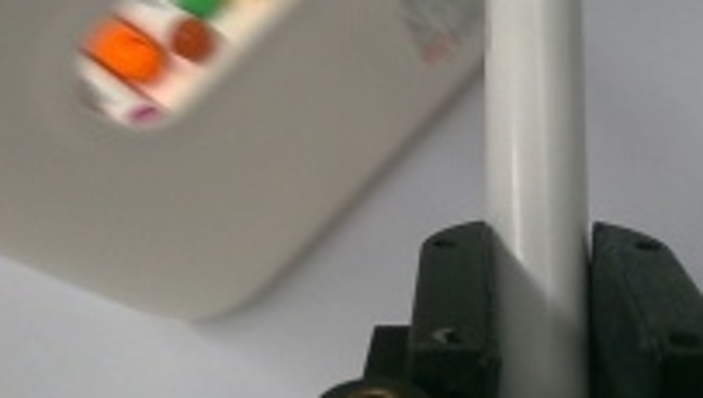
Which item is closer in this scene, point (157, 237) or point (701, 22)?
point (157, 237)

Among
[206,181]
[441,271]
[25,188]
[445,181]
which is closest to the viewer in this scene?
[441,271]

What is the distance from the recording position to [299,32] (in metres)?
0.175

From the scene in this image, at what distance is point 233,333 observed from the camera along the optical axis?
0.239 m

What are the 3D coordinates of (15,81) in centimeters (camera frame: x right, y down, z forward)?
(-5.7, -2.0, 14.0)

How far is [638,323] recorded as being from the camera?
0.241ft

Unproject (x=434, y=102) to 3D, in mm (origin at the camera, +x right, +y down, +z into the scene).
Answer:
(26, -29, 229)

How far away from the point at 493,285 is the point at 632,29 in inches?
6.56

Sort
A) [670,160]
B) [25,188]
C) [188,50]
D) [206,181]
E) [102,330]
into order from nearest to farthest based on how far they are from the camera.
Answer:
[25,188] < [206,181] < [670,160] < [102,330] < [188,50]

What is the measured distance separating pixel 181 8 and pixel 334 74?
0.383 ft

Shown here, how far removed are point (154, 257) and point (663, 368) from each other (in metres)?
0.150

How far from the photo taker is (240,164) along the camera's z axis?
0.621 ft

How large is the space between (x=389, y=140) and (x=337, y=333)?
0.060 m

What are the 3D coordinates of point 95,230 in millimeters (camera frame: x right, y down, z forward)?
(-56, 7, 177)

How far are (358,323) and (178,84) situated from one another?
118 mm

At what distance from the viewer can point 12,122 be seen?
145mm

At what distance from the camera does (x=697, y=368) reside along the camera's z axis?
6.7 cm

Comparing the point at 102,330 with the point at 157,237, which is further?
the point at 102,330

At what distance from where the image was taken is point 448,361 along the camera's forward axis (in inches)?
2.89

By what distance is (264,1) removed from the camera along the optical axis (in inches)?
11.40

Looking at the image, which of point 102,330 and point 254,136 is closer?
point 254,136

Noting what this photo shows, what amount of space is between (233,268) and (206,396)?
45 mm

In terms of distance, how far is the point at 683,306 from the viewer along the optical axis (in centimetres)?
7.6
